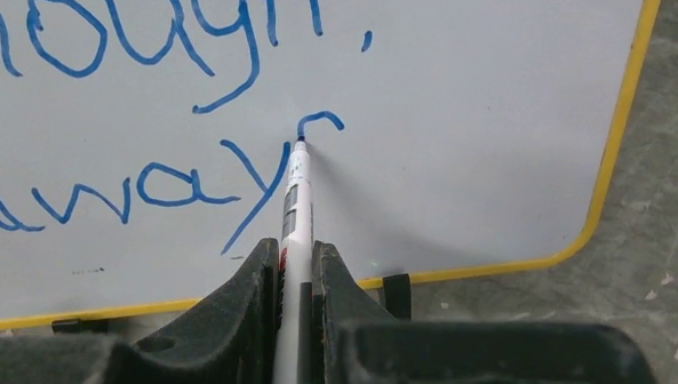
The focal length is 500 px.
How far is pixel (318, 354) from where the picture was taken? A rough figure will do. ~0.11 metres
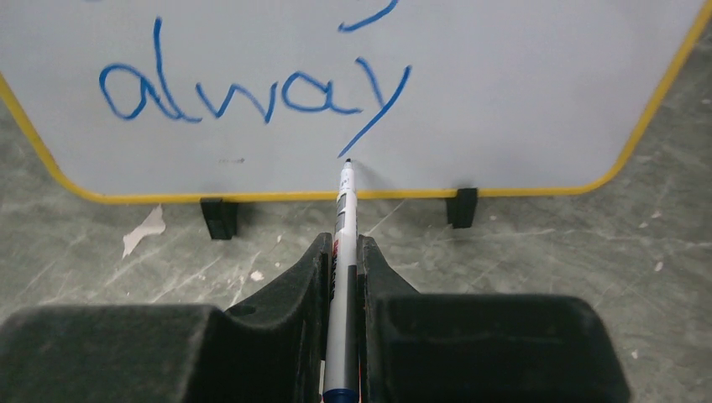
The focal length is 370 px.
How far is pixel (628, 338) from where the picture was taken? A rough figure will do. ~0.25 metres
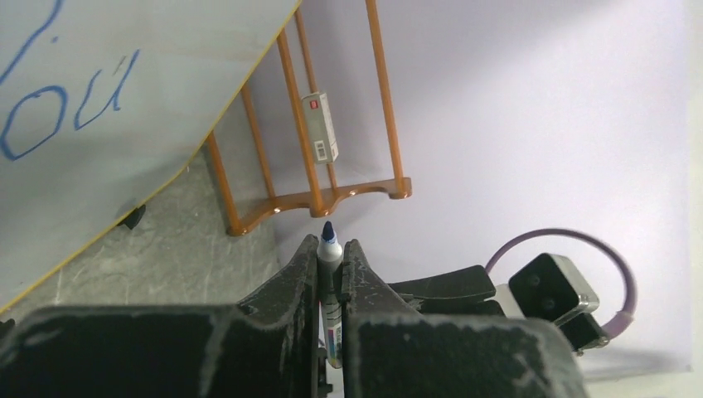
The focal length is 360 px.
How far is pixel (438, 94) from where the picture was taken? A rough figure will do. ~0.74 metres
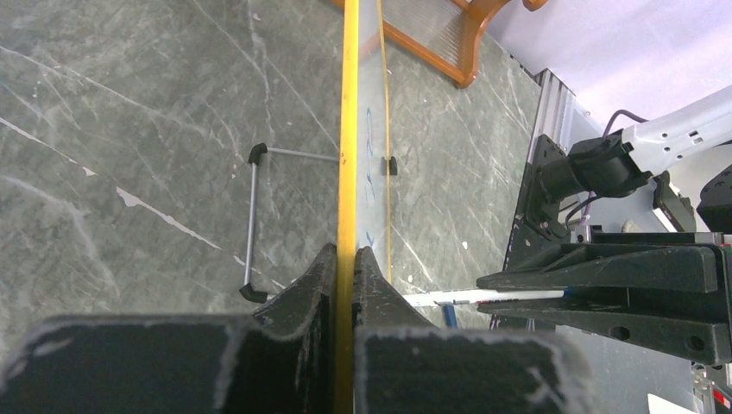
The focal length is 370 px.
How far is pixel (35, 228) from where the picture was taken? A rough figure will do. ~0.28 metres
